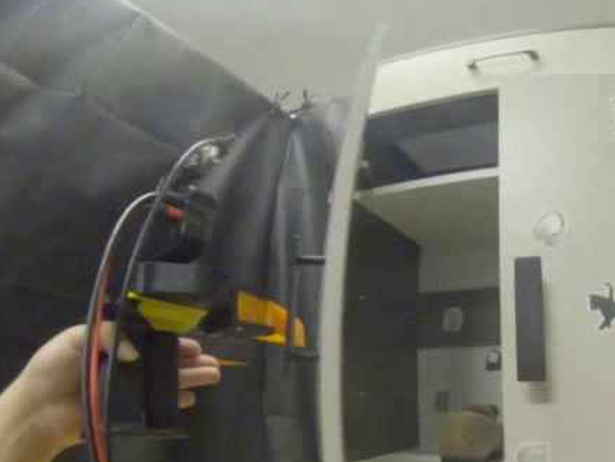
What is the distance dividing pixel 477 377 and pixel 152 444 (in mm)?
655

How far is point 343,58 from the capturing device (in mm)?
2112

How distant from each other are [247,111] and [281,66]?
3.346 ft

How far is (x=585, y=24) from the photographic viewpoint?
0.627 m

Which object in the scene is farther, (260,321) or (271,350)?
(271,350)

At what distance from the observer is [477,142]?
812 millimetres

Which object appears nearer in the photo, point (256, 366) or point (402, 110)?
point (402, 110)

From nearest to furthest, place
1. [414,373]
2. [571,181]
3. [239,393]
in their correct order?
[571,181]
[414,373]
[239,393]

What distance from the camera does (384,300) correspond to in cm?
77.4

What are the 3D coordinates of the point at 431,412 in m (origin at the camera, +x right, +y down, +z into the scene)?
(0.225, 0.398, 0.793)

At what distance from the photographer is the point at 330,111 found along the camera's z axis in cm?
130.5

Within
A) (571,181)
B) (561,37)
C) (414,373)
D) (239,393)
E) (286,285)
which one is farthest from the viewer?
(286,285)

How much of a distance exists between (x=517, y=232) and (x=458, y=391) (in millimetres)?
432

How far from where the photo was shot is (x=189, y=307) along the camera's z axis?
32.2 cm

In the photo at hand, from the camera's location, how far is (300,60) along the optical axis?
2166 mm

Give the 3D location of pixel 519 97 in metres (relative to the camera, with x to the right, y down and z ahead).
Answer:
(0.287, -0.243, 0.616)

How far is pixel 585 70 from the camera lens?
57.8cm

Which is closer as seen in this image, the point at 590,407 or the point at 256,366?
the point at 590,407

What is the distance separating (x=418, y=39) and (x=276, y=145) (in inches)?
49.78

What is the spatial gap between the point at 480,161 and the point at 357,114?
0.296 metres

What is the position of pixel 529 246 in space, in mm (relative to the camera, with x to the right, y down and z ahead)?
(264, 16, 501)

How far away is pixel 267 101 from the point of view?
1402 mm

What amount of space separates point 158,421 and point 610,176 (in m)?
0.568
